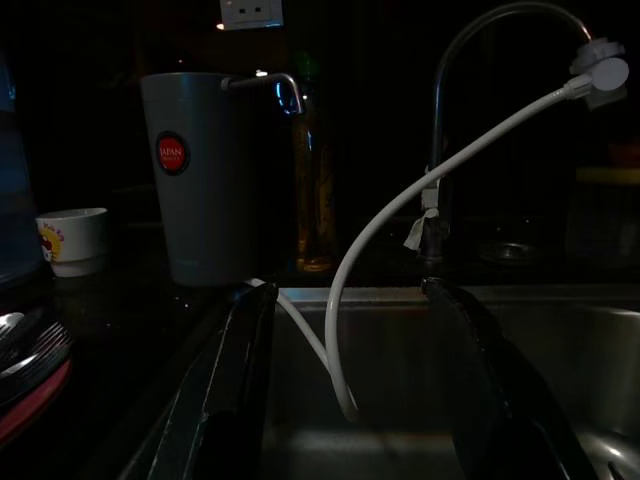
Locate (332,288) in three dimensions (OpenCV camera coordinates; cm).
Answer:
(0.8, 5.2, 36.1)

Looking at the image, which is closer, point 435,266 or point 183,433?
point 183,433

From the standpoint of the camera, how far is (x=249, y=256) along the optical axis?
1.656ft

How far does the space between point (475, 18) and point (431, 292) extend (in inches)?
16.96

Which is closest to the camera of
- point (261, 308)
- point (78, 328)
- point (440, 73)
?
point (261, 308)

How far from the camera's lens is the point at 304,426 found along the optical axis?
513 mm

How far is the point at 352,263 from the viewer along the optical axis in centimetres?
37.6

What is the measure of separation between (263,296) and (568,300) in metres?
0.49

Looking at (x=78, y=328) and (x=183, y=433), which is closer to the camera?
(x=183, y=433)

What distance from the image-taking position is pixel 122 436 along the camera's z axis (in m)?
0.26

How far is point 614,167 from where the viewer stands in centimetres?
49.6

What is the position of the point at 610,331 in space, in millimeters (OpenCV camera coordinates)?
(323, 115, 458)

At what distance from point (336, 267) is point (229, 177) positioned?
0.611ft

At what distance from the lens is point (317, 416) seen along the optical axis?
512mm

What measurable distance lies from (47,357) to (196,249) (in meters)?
0.21

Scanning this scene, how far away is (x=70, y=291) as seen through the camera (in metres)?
0.49

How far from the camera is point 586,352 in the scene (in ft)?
1.53

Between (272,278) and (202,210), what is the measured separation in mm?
129

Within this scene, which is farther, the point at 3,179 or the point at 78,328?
the point at 3,179

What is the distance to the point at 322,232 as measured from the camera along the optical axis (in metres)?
0.53

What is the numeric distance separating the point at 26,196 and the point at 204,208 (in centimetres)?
26.9

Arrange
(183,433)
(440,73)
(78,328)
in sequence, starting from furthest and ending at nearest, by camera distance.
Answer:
(440,73) → (78,328) → (183,433)

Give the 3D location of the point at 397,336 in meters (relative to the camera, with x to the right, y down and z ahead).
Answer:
(0.090, 0.129, 0.495)
